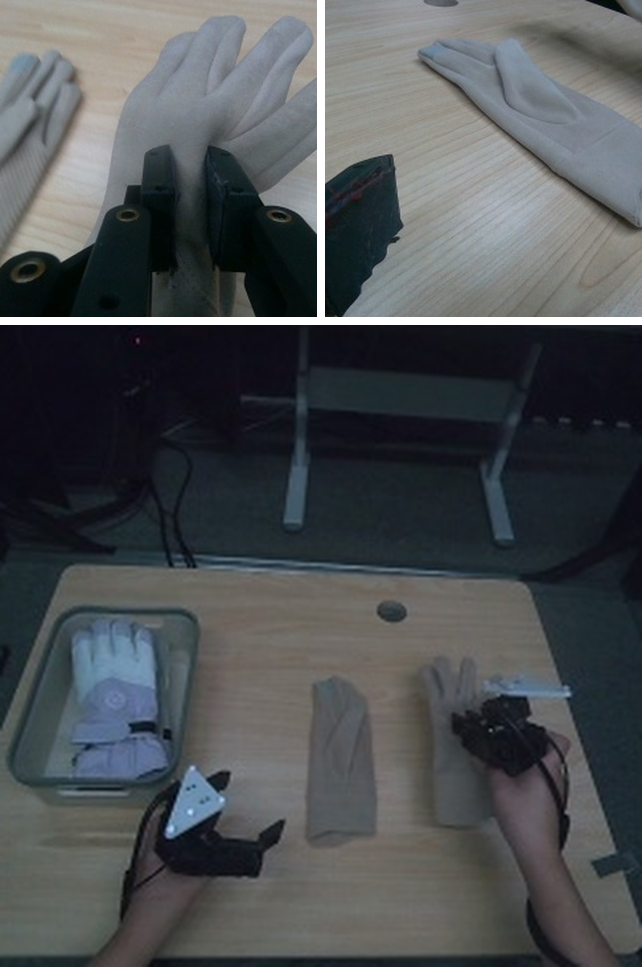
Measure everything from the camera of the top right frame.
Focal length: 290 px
The camera is separated from the folded beige glove near column 556, row 126 by 219 millimetres.
The camera is separated from the spot at column 535, row 123 by 221 millimetres.
The camera is separated from the spot at column 417, row 214 by 153 millimetres.
The camera is separated from the spot at column 445, row 86 by 251 millimetres.
The camera is separated from the spot at column 479, row 57 by 275 millimetres.
